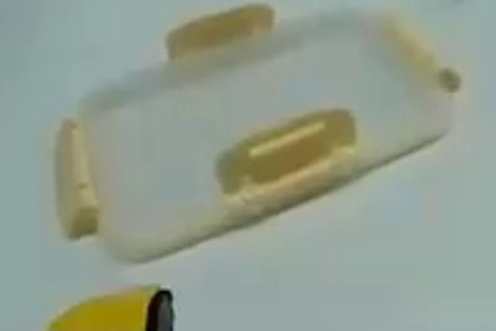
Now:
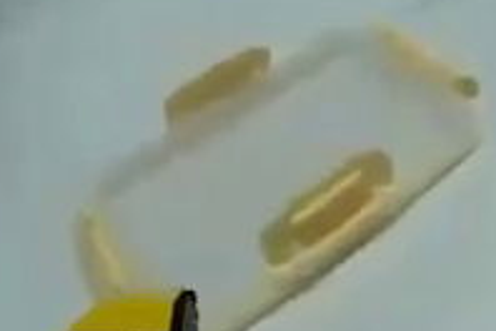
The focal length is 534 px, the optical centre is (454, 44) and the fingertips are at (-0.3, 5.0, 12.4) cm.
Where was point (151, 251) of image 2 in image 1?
[121, 164]
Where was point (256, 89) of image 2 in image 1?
[255, 44]
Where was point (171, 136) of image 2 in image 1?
[167, 69]
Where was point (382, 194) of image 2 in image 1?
[340, 153]
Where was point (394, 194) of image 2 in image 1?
[355, 157]
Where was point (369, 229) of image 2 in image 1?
[327, 183]
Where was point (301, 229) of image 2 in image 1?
[256, 164]
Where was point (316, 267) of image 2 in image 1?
[268, 205]
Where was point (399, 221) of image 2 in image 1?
[355, 183]
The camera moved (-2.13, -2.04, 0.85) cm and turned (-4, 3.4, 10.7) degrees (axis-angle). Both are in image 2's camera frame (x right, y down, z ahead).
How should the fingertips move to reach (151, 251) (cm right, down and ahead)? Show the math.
Match in image 1: (121, 164)
Lens distortion: too large to triangulate
Estimated depth: about 19.5 cm
Right of the camera: about -13.4 cm
Down from the camera: about 9.1 cm
From the fingertips = (right, down, depth) - fingertips = (-13.4, 9.1, 19.5) - (-0.3, 5.0, 12.4) = (-13.1, 4.1, 7.1) cm
Between the fingers? no
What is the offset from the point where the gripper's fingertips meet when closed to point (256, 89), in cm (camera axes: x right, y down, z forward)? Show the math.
Match in image 1: (255, 44)
Lens distortion: large, but it has little effect on this depth
Without the rotation = (255, 44) rotated by (4, -3.4, -10.7) degrees = (218, 47)
Shift in y = 47 - 89 = -42 px
Pixels from centre = 47 - 44 = 3 px
Depth = (focal length * move down - pixels from centre * move ahead) / shift = (534 * (-2.04) - 3 * 0.85) / (-42) = (-1089.36 - 2.55) / (-42) = -1091.91 / (-42) = 26.0 cm
Right of the camera: about -10.2 cm
Down from the camera: about 2.3 cm
From the fingertips = (right, down, depth) - fingertips = (-10.2, 2.3, 26.0) - (-0.3, 5.0, 12.4) = (-9.9, -2.7, 13.6) cm
Between the fingers? no
